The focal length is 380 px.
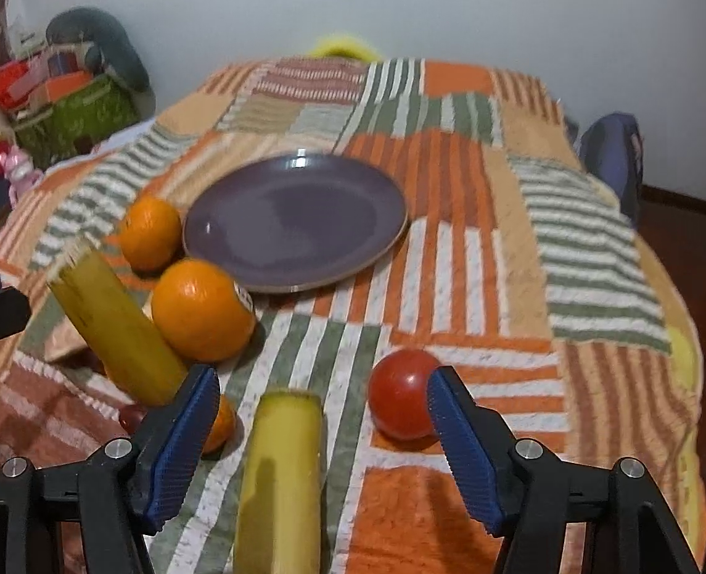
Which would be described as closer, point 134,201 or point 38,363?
point 38,363

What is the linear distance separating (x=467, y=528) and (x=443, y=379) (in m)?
0.116

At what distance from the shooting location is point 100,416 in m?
0.192

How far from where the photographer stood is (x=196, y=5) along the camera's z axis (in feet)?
3.686

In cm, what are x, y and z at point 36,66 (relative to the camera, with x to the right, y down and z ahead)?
(-134.0, -95.4, 100.0)

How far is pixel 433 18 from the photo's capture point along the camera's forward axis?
3.565 feet

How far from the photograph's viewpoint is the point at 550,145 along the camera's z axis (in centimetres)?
45.3

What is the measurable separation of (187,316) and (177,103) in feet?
1.690

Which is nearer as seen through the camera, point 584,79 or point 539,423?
point 539,423

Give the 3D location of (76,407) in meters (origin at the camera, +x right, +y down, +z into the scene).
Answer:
(-0.172, 0.078, 0.186)

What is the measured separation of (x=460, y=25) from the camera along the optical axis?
1.087 meters

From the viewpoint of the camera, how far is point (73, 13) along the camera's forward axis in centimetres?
99.5

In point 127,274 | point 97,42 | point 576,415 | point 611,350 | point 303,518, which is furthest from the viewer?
point 97,42

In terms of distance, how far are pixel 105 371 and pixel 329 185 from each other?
10.13 inches

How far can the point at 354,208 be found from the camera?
1.089ft

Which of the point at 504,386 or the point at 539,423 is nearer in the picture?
the point at 539,423

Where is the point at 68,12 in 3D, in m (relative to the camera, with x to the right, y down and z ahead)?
(-1.239, -1.237, 0.998)

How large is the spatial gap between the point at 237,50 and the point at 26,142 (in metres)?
1.039

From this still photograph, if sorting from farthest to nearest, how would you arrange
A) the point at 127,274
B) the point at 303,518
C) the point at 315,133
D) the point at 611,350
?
the point at 315,133 → the point at 127,274 → the point at 611,350 → the point at 303,518

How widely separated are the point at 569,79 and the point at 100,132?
1916 mm

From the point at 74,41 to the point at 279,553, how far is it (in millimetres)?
1889

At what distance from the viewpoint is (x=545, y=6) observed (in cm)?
94.8

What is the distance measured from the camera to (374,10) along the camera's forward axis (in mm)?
1105
